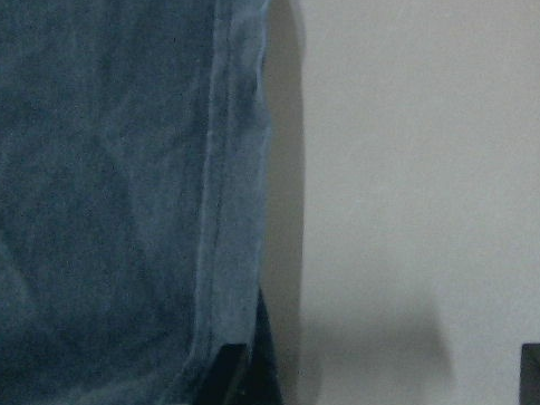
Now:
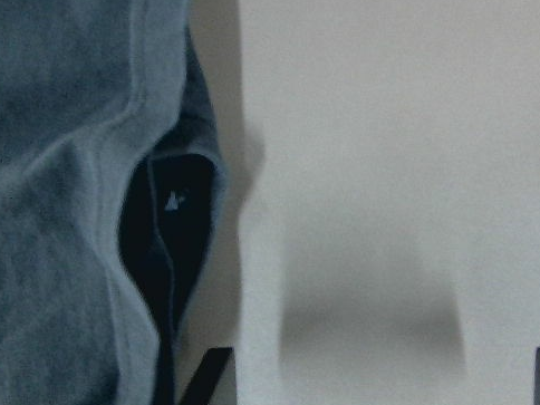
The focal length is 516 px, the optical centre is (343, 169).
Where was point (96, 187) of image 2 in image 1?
hidden
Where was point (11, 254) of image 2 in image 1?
out of view
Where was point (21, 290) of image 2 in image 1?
out of view
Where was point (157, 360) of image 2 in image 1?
out of view
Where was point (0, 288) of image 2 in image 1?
out of view
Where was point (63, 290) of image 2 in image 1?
out of view
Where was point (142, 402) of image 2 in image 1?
out of view
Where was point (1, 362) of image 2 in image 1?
out of view
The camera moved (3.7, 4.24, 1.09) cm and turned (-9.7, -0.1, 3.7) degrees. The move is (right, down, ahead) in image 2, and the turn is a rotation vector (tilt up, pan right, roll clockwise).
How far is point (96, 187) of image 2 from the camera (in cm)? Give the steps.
In image 1: hidden, so can't triangulate
Depth: about 16.3 cm
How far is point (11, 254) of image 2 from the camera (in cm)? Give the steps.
In image 1: out of view, so can't triangulate
Depth: about 16.9 cm
